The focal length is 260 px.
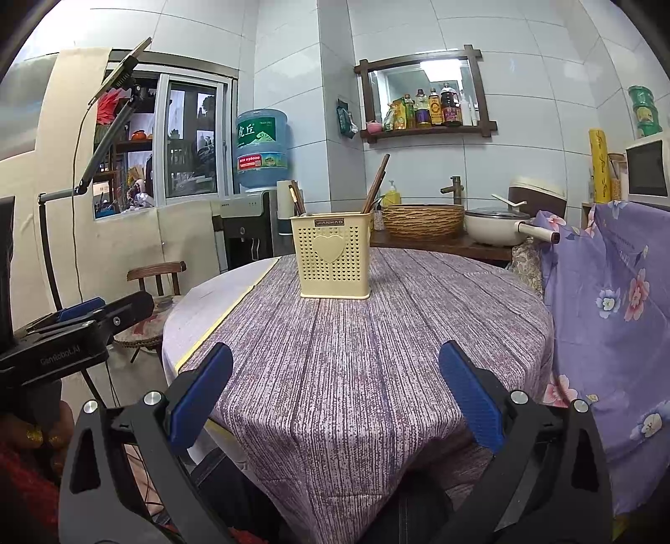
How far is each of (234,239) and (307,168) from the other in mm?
504

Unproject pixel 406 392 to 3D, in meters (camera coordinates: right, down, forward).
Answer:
(0.069, 0.119, 0.225)

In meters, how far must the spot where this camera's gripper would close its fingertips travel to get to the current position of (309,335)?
0.235

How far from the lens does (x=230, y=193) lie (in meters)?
1.288

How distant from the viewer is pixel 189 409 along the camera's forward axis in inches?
2.70

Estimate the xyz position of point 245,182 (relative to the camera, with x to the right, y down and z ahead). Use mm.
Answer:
(-428, -418, 1121)

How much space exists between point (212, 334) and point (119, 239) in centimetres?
82.3

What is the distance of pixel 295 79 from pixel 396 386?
143.6 cm

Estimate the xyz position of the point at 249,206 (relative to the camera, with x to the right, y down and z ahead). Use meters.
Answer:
(-0.377, -0.276, 1.057)

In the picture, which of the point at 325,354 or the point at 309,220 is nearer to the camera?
the point at 325,354

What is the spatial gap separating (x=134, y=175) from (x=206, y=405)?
3.442m

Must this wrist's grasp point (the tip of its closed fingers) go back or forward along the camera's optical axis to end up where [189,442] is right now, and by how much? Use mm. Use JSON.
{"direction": "back", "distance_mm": 67}

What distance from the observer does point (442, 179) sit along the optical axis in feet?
4.083

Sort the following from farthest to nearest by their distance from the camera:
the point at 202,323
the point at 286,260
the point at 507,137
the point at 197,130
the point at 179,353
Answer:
the point at 197,130 > the point at 507,137 > the point at 286,260 > the point at 202,323 > the point at 179,353

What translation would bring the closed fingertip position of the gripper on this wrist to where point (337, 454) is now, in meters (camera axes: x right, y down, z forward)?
(0.000, 0.121, 0.050)

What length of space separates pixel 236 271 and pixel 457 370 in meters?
0.705

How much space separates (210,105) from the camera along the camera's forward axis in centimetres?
108.9

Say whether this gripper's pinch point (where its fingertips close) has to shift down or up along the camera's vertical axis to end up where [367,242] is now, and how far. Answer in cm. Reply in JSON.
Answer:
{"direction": "up", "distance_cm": 8.4}

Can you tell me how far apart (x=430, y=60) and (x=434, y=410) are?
1614mm

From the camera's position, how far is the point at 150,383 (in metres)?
0.757

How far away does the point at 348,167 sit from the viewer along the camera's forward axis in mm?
1288

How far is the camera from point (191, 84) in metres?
0.920

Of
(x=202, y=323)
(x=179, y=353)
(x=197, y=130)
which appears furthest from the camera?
(x=197, y=130)

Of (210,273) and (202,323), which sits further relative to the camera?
(210,273)

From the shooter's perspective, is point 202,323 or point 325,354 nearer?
point 325,354

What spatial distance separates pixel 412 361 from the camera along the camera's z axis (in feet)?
0.902

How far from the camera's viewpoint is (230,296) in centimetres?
51.8
